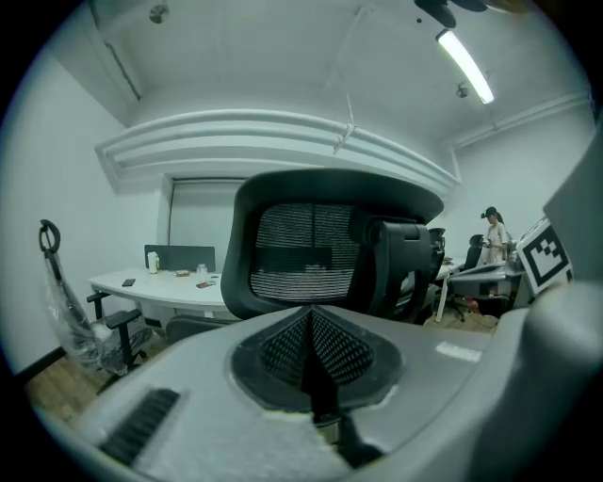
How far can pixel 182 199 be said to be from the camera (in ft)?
4.33

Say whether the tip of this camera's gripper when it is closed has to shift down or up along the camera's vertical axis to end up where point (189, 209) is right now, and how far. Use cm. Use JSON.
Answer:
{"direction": "up", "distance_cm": 39.9}

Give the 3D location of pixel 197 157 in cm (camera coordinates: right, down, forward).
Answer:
(-112.9, -87.7, 118.4)

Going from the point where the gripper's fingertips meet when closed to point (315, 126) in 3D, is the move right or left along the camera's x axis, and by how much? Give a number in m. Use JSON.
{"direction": "right", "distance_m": 0.083}

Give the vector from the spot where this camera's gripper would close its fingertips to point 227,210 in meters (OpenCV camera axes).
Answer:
(-0.850, -0.382, 1.344)

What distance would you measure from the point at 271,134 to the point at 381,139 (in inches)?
37.93

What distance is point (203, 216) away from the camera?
1.39 meters

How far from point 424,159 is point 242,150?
1942 millimetres

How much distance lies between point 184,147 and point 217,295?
1.46m

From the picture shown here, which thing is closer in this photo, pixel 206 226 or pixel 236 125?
pixel 236 125

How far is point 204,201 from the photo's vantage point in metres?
1.39

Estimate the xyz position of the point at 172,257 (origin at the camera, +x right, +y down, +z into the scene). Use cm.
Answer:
(-118.9, 16.0, 102.5)

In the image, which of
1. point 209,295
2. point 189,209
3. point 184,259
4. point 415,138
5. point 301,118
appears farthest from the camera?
point 415,138

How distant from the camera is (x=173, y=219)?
1.30 metres

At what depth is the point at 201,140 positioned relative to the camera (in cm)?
107.2

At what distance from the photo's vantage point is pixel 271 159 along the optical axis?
1384mm

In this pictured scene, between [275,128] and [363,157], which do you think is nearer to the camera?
[275,128]

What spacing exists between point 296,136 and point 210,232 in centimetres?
130.4

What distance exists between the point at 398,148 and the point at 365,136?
0.38 metres

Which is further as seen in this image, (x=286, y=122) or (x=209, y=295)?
(x=286, y=122)

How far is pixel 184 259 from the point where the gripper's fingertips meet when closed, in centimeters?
144.0

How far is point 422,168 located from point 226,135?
2218 millimetres

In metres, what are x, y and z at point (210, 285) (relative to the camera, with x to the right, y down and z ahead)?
(-0.640, 0.316, 0.856)

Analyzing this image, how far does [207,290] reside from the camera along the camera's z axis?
2.538ft

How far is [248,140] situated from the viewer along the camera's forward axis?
1.18m

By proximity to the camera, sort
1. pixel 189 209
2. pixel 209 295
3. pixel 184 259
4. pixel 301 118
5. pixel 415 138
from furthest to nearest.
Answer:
pixel 415 138 > pixel 189 209 > pixel 184 259 > pixel 301 118 > pixel 209 295

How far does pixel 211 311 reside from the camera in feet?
2.12
